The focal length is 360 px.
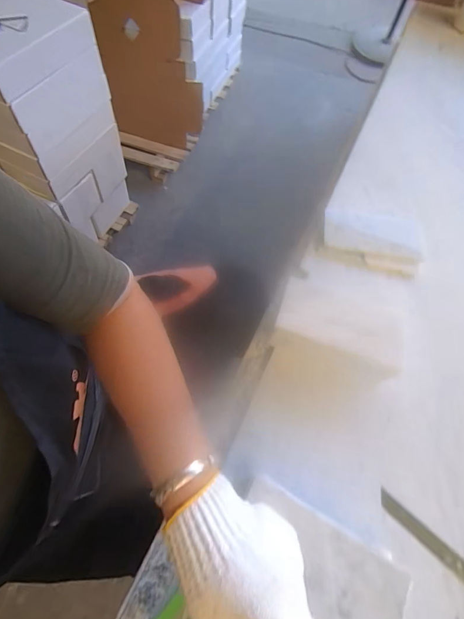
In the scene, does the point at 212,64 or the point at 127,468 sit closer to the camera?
the point at 127,468

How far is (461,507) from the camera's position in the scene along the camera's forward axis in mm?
456

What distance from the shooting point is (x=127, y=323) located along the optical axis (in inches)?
13.06

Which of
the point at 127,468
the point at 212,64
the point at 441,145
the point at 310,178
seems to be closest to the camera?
the point at 127,468

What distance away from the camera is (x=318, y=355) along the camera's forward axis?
501mm

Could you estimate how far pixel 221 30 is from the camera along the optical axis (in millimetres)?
1389

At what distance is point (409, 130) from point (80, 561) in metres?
0.927

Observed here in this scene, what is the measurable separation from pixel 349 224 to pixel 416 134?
0.906 ft

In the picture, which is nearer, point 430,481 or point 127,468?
point 430,481

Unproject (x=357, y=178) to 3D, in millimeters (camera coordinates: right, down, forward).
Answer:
(225, -243, 654)

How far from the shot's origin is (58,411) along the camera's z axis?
11.30 inches

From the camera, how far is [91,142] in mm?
964

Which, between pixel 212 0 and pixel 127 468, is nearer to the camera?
pixel 127 468

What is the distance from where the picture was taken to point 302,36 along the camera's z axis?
2034 mm

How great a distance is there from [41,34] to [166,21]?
66.9 cm

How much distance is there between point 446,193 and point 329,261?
25.9 centimetres

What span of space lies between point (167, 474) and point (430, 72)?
3.229ft

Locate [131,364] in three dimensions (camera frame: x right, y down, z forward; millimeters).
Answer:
(-91, 47, 318)

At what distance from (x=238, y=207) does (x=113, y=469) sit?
4.074 feet

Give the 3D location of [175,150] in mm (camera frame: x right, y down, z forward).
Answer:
(-265, -735, 1543)

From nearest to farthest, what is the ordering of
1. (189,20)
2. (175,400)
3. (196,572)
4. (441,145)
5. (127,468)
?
(196,572), (175,400), (127,468), (441,145), (189,20)

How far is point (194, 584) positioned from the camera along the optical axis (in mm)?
253

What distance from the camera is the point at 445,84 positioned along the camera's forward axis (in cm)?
77.9
